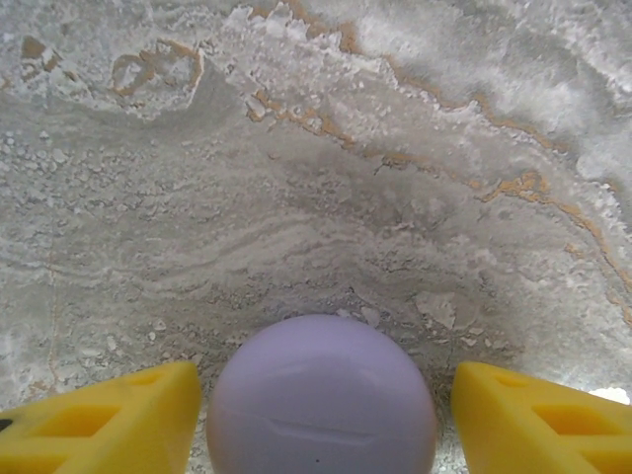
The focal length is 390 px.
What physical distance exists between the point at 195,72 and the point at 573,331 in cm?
10.6

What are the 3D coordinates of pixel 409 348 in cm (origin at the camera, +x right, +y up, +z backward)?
(2.1, -2.7, -9.3)

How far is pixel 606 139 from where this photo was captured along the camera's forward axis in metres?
0.084

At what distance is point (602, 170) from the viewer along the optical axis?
8.5cm

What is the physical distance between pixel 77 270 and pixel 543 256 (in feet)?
0.368

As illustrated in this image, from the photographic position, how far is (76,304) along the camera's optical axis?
0.097 metres

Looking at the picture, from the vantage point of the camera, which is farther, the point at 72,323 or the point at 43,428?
the point at 72,323

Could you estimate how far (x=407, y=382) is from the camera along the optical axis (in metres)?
0.077

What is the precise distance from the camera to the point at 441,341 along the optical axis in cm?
9.2

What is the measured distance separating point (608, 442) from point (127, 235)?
10.2cm

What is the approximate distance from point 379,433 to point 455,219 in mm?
48

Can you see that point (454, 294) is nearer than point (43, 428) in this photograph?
No

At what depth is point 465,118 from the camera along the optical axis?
0.086m

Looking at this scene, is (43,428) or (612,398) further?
(612,398)

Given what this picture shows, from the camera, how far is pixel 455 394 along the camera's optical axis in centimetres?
8.9

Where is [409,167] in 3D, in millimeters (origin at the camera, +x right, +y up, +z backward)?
(20, 16, -88)

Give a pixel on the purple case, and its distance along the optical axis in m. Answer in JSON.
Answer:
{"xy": [321, 434], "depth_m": 0.075}

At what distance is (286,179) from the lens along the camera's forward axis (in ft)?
0.295
